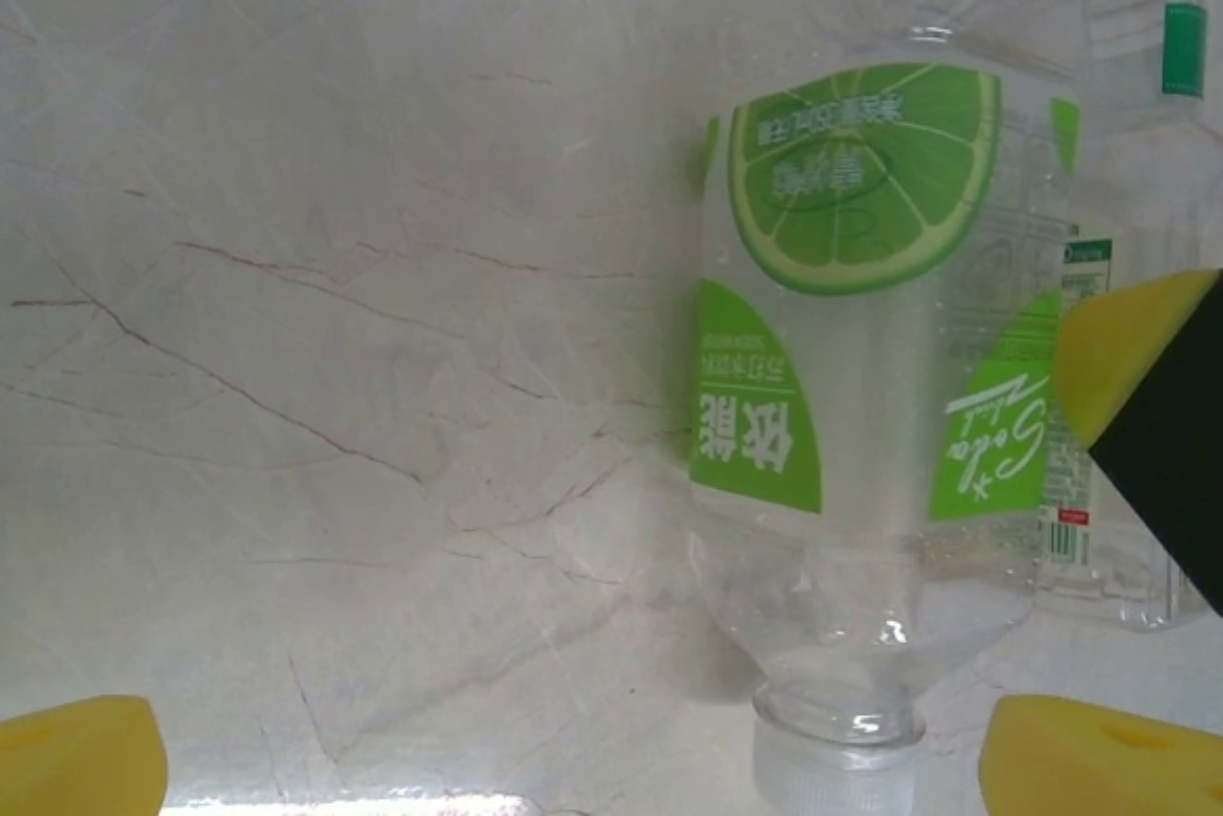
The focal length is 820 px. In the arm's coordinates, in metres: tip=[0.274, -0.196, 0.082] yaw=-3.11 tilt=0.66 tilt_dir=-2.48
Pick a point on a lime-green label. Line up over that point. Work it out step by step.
Lime-green label: at (860, 187)
Going straight down, the gripper lands at: (379, 603)
Gap right in the picture: about 0.061 m
Gap up in the picture: about 0.070 m
Picture right, in the arm's axes = (cos(yaw), sin(yaw)) = (cos(-3.11), sin(-3.11)) = (-1.000, -0.032)
Picture up, in the arm's axes = (-sin(yaw), cos(yaw)) = (0.032, -1.000)
Move = gap right * picture right + gap up * picture up = 0.061 * (-1.000, -0.032) + 0.070 * (0.032, -1.000) = (-0.059, -0.072) m
Target = tip + move = (0.274, -0.196) + (-0.059, -0.072) = (0.215, -0.268) m
Distance to move = sqrt((-0.059)^2 + (-0.072)^2) = 0.093 m
Lined up before the move (within 0.02 m)? 0.093 >= 0.02, so no
